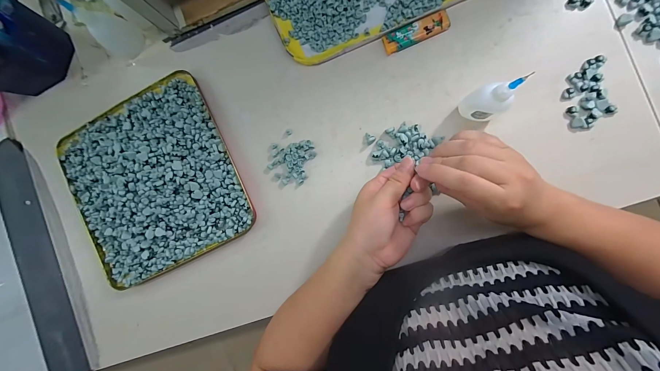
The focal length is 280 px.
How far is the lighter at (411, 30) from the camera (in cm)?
33.7
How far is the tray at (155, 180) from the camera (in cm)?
37.7
